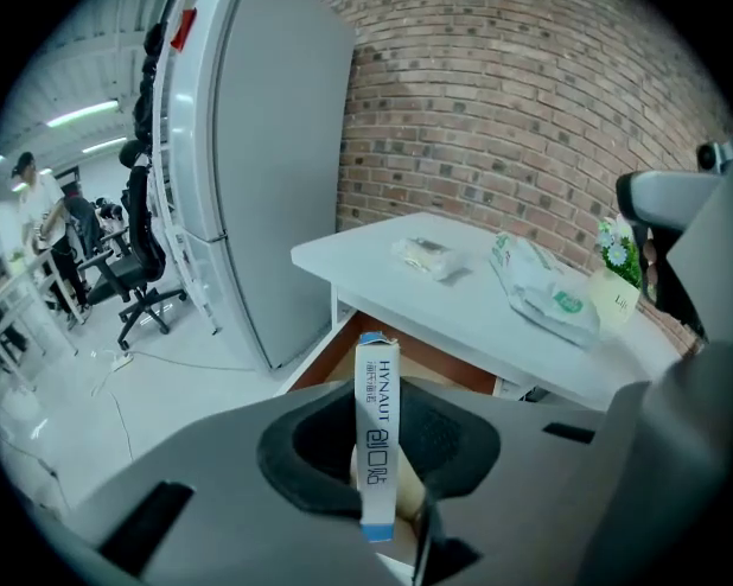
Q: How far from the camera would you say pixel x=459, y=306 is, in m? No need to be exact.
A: 0.16
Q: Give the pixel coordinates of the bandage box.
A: x=376, y=409
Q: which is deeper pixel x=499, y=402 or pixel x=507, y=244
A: pixel x=507, y=244
